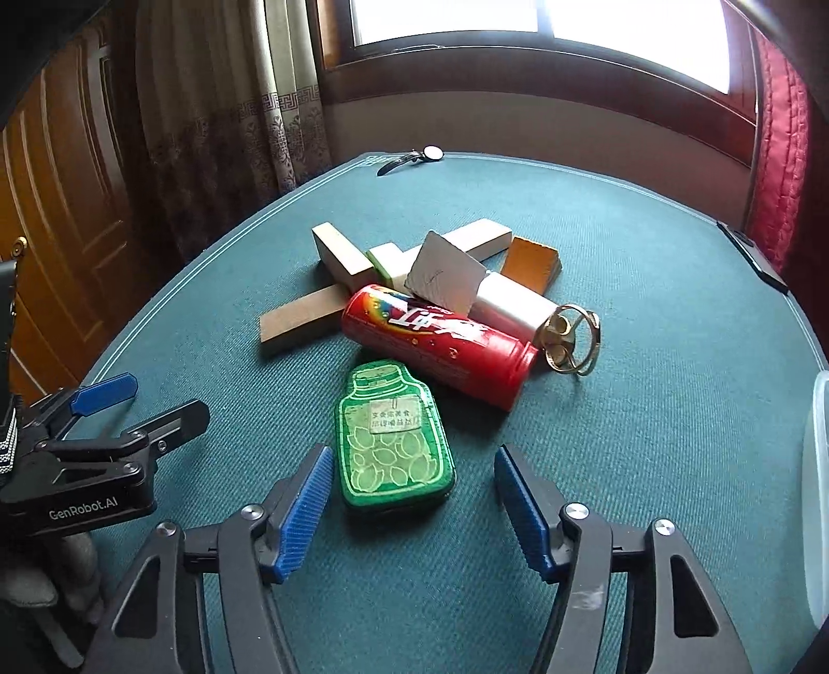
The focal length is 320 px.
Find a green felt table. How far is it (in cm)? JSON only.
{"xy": [207, 321], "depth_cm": 21.4}
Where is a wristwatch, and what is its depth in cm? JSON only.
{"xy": [414, 155], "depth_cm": 40.8}
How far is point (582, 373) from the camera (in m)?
0.146
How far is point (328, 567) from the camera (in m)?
0.105
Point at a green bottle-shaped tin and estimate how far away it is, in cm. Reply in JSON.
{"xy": [394, 438], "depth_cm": 12.0}
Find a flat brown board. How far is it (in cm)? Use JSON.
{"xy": [300, 319], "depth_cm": 17.8}
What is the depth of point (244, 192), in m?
0.711
